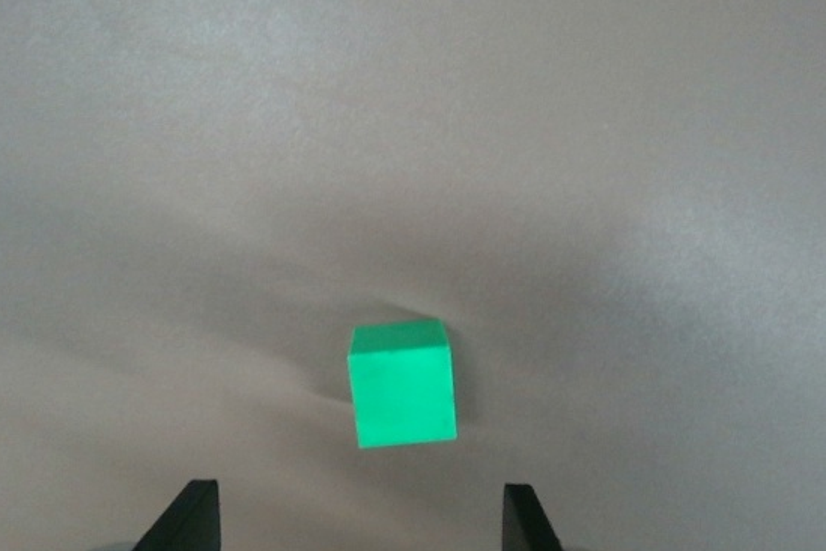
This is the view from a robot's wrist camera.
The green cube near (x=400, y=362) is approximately 3.2 cm in width.
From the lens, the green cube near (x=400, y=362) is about 18.3 cm away.
